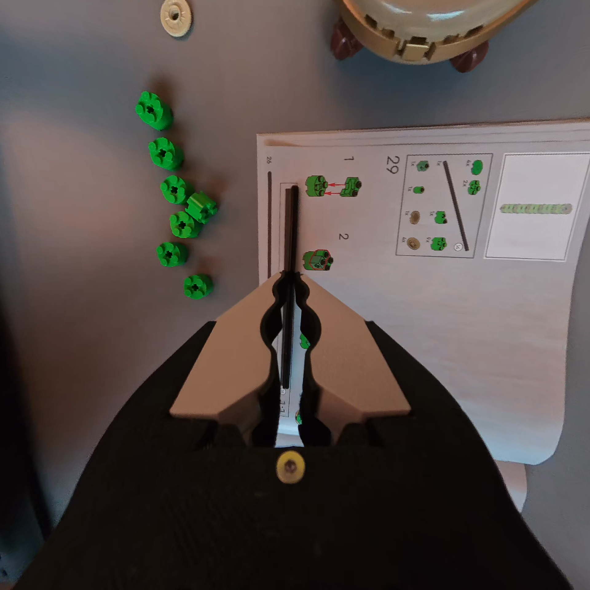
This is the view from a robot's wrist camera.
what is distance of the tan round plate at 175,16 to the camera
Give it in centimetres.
Approx. 13.9 centimetres.
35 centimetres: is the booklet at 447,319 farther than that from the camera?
Nope.
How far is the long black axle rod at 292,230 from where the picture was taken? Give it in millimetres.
Approx. 152 millimetres.
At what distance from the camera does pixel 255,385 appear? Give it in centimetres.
Approx. 7.1 centimetres.
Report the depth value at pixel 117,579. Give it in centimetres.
Approx. 3.8 centimetres.
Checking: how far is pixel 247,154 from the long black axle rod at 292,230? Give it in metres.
Approx. 0.052 metres.
